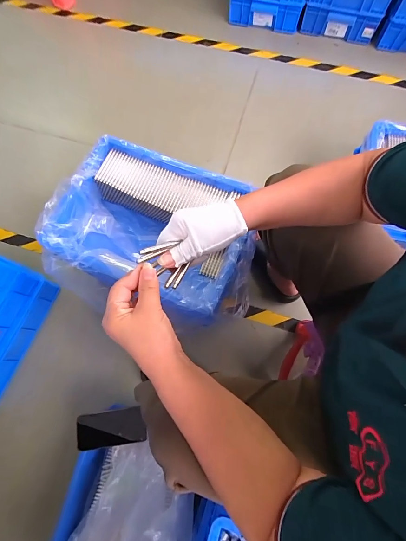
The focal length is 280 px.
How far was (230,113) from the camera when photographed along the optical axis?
1.283 meters

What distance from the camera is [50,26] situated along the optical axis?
1.165 m

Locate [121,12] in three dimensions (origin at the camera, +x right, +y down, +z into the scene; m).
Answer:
(-0.349, -1.108, 1.190)

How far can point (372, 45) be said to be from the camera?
1135 millimetres

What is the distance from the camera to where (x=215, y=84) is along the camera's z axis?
119.4 centimetres

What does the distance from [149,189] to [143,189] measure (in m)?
0.014

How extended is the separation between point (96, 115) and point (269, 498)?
1550mm

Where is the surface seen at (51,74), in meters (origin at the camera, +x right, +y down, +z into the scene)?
(-0.666, -0.866, 1.223)

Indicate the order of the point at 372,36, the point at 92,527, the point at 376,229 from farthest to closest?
the point at 372,36
the point at 92,527
the point at 376,229

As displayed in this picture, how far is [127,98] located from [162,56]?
0.237 metres

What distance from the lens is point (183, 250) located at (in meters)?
0.335

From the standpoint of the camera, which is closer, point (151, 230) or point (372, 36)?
point (151, 230)

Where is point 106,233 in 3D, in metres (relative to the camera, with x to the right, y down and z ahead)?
(-0.245, -0.093, 0.703)

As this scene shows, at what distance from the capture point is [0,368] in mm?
754

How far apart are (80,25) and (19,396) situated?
1.438m

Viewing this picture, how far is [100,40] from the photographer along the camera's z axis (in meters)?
1.167

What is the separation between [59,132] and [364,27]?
4.496ft

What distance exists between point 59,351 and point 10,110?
3.668 ft

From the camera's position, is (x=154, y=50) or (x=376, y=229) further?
(x=154, y=50)

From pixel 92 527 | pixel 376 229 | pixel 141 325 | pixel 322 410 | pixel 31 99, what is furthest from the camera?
pixel 31 99

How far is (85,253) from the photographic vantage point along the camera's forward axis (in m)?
0.579

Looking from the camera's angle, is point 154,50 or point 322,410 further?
point 154,50

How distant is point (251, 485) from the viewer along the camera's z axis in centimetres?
26.6
